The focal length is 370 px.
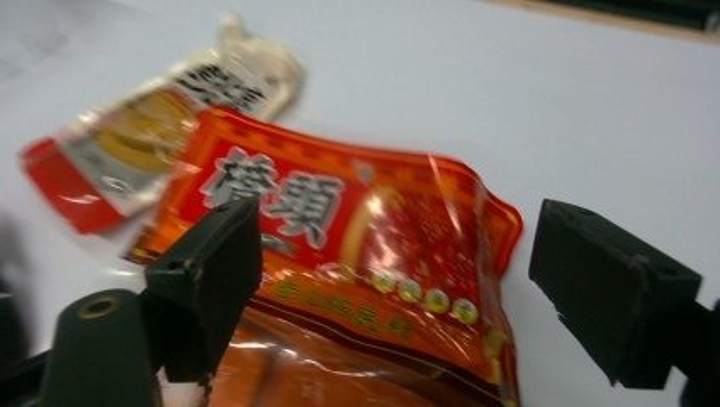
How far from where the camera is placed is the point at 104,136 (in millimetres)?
200

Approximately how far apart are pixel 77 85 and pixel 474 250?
0.29 meters

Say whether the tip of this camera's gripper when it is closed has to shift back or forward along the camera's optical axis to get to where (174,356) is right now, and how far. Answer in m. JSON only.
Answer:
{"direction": "back", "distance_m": 0.043}

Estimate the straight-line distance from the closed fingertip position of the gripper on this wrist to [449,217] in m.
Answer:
0.04

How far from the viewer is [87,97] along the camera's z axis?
0.26 meters

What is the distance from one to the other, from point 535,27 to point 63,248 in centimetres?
32.8

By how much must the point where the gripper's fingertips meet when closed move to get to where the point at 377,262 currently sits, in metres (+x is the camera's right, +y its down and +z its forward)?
(-0.001, 0.018, 0.038)

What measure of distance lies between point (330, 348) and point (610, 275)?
0.328ft

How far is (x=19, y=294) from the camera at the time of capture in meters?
0.17

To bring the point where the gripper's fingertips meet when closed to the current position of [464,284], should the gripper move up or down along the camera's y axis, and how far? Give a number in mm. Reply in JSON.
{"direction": "down", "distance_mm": 24}

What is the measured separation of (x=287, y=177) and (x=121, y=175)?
0.293ft

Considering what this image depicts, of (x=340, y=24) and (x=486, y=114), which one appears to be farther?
(x=340, y=24)

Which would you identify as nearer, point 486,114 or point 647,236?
point 647,236

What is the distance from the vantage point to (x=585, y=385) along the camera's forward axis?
13.7 cm

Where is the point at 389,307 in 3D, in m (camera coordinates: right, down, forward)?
(0.012, 0.040, 0.142)

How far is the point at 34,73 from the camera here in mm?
275

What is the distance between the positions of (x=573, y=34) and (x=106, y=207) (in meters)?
0.31

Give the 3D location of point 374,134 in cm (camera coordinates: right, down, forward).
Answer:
(0.9, -4.0, 21.7)

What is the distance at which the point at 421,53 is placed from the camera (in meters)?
0.26

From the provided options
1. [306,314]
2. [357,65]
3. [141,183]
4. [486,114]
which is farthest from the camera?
[357,65]

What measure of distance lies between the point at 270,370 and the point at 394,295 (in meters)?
0.06

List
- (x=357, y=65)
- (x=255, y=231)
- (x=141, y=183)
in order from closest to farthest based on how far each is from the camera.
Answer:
(x=255, y=231)
(x=141, y=183)
(x=357, y=65)

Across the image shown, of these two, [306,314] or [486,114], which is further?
[486,114]

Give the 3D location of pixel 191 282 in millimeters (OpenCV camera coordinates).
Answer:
(-30, 14, 65)

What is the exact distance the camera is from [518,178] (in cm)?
19.3

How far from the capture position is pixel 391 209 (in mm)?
157

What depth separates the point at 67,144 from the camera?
20.1 cm
